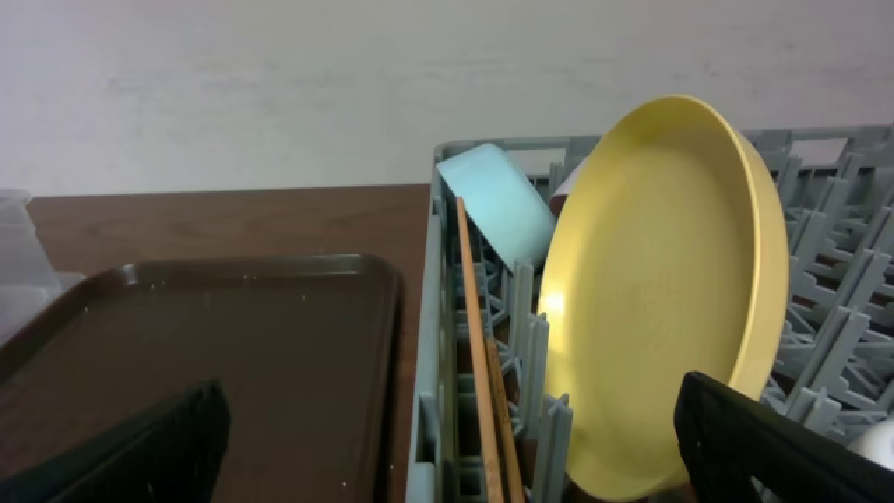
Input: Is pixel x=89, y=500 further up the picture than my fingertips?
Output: no
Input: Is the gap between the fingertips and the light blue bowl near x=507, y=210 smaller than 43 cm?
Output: yes
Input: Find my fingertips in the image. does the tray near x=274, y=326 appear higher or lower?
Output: higher
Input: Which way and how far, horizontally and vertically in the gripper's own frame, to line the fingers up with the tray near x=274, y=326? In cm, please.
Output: 13.9 to the left / 13.9 down
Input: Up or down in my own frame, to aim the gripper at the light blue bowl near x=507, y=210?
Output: down
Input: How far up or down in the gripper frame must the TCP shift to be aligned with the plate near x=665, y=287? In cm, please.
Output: 3.5 down
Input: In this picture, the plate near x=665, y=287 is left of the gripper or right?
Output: right
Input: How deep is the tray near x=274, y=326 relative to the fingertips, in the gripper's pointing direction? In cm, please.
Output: 23.8
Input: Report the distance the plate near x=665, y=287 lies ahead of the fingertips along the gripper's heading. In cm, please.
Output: 11.9
